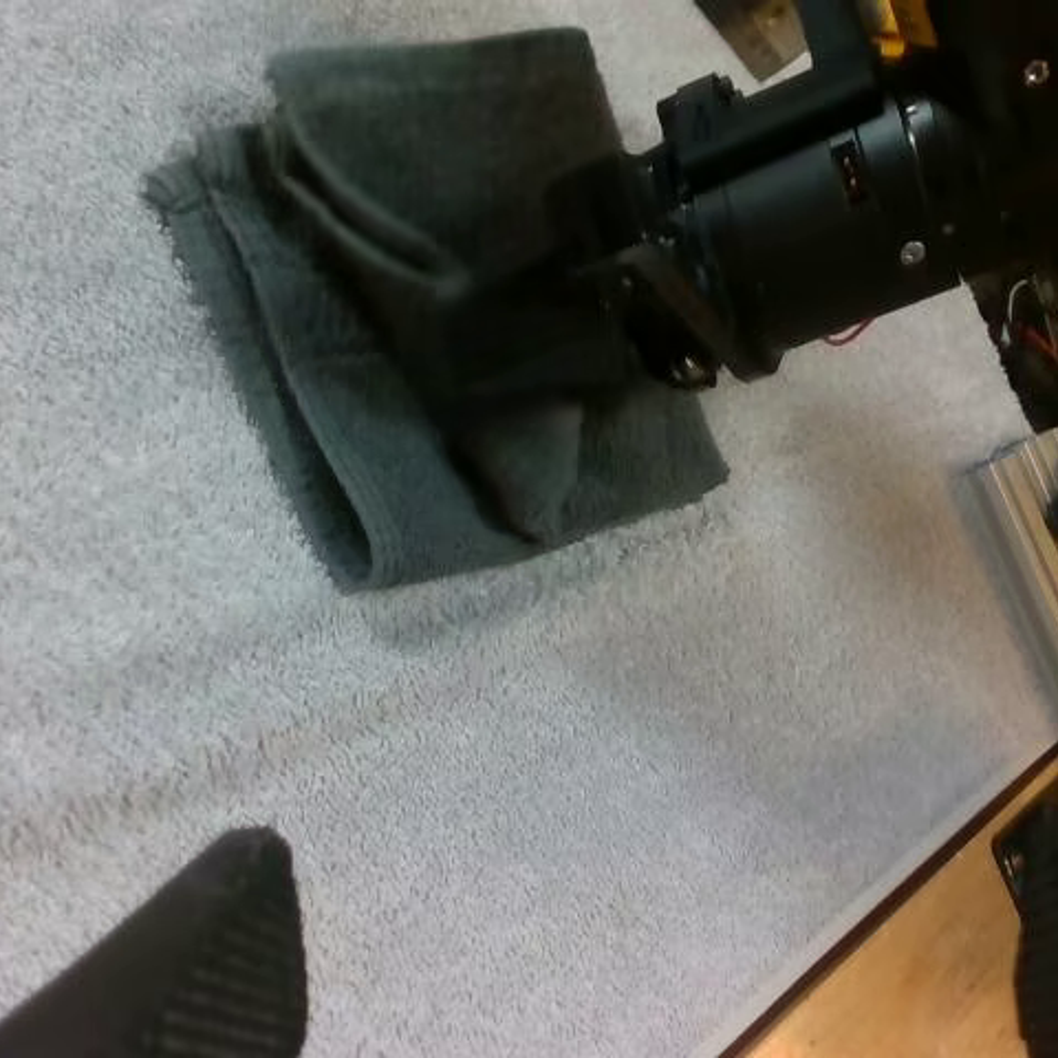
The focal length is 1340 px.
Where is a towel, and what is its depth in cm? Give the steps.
Location: (336, 225)
Edge pixels: (345, 49), (510, 561)
Apparent size = √((510 − 345)² + (561 − 49)²) = 538 px
True size ≈ 15.6 cm
Depth = focal length × true size / apparent size = 1340 × 15.6 / 538 = 38.9 cm
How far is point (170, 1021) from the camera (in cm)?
7.3
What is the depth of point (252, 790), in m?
0.327
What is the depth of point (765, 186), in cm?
30.5
